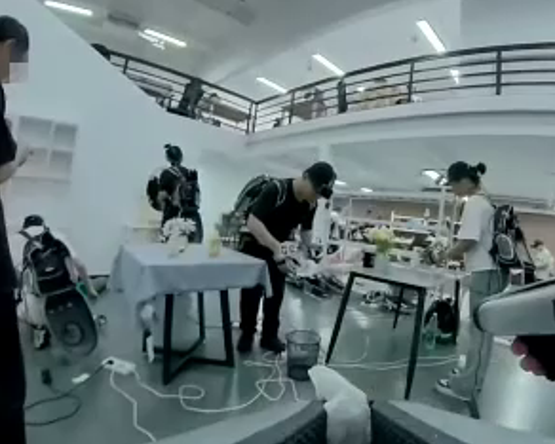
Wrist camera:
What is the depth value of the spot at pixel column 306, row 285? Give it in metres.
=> 5.14
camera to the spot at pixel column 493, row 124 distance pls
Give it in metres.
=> 3.44
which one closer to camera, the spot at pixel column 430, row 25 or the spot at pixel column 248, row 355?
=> spot at pixel column 248, row 355
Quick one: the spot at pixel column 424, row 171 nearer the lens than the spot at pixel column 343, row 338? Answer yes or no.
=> No.
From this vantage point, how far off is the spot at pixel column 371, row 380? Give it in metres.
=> 2.03
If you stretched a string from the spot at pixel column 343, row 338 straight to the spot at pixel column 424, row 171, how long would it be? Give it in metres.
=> 5.11
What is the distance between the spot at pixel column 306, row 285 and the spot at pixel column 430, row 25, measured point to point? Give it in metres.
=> 6.62
